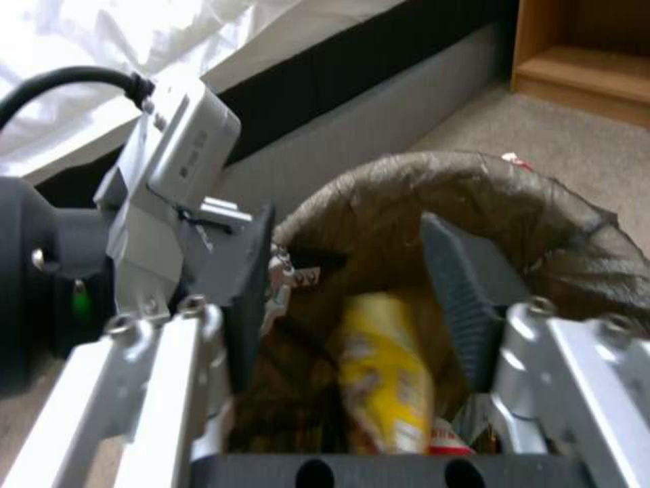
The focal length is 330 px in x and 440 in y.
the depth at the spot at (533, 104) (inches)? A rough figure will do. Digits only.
42
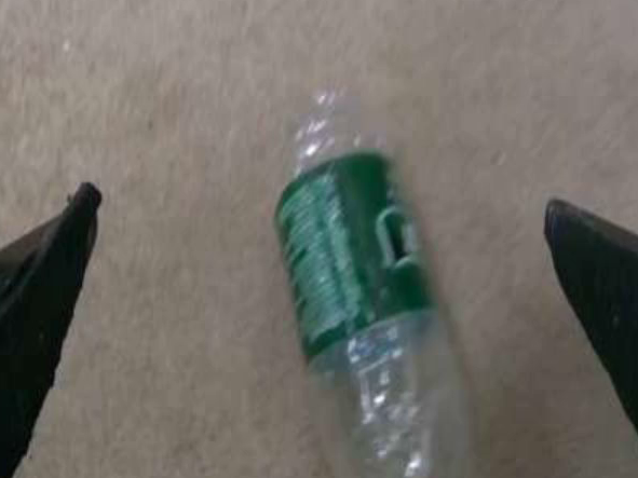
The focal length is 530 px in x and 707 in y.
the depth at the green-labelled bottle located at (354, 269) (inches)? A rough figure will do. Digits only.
7
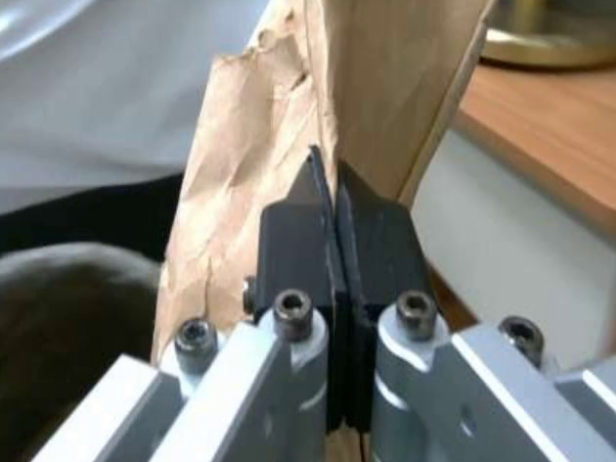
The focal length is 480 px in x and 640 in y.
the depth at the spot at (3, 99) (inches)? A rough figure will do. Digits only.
20
